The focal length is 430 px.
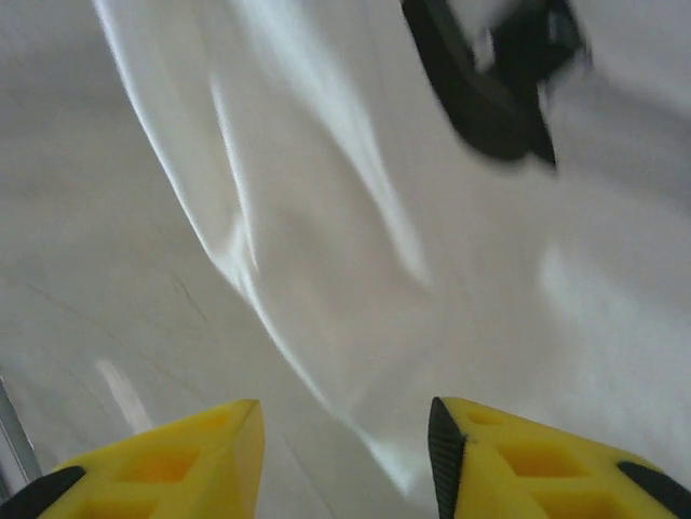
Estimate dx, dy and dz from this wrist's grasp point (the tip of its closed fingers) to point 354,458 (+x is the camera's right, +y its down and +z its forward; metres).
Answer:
(0.004, 0.048, 0.085)

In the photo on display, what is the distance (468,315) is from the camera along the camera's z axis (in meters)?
0.197

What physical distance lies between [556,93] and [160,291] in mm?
240

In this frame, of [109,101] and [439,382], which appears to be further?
[109,101]

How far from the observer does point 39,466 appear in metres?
0.184

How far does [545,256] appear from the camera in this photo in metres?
0.205

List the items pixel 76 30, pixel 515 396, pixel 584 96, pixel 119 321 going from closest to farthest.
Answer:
1. pixel 515 396
2. pixel 119 321
3. pixel 584 96
4. pixel 76 30

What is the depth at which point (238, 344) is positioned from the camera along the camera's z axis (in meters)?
0.198

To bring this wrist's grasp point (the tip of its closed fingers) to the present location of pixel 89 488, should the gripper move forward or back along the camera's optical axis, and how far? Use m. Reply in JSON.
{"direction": "back", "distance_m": 0.033}

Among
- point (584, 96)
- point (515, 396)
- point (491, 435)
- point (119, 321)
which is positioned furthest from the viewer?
point (584, 96)

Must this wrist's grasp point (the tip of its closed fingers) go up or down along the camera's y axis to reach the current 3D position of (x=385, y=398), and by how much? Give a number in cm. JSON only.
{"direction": "down", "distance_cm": 2.5}

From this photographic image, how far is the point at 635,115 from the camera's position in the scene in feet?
0.756

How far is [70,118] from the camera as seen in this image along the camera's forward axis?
253 millimetres

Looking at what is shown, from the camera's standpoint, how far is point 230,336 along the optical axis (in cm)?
20.0

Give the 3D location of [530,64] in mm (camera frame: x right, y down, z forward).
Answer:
(68, -70, 150)

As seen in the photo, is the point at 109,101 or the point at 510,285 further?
the point at 109,101

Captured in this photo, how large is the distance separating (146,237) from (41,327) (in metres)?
0.066

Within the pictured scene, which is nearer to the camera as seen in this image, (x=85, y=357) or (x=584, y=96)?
(x=85, y=357)

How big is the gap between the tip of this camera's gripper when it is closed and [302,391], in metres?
0.101

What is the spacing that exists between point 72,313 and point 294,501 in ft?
0.458

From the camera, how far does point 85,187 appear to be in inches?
9.23

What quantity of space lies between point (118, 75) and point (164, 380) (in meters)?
0.193

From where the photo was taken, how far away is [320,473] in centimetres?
17.7

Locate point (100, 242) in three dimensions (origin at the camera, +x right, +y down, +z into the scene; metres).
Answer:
(-0.126, -0.010, 0.221)

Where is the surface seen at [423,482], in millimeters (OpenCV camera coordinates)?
(34, 91, 173)

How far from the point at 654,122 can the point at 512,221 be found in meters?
0.103

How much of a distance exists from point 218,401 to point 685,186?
252 mm
